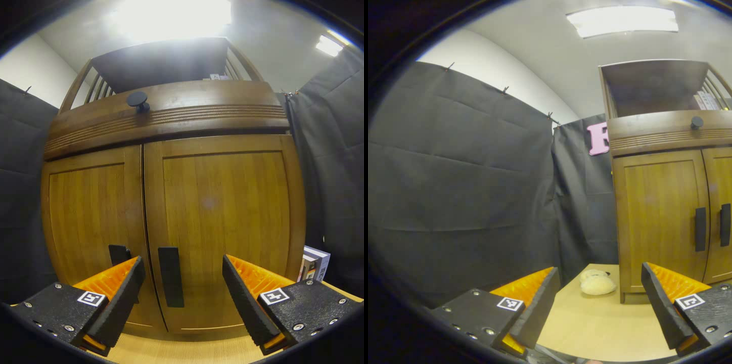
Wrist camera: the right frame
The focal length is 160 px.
- Give me the range from the camera to the spot at pixel <630, 261>.
[A] 3.4 inches
[B] 11.1 inches
[C] 5.0 inches
[D] 7.5 inches
- B
- What distance is the shoe cabinet at <691, 202> from the camera at?
[A] 2.2 inches
[B] 9.0 inches
[C] 4.4 inches
- B
- Any idea how far the spot at pixel <687, 159> is from the spot at pixel <662, 201>?
[A] 7.1 inches
[B] 10.8 inches
[C] 4.7 inches
- C
- Estimate depth: the spot at pixel <649, 222>.
[A] 5.6 inches
[B] 3.0 inches
[C] 20.6 inches
[D] 10.8 inches
- D
- Depth to the spot at pixel <689, 285>, please.
[A] 4.9 inches
[B] 2.2 inches
- B
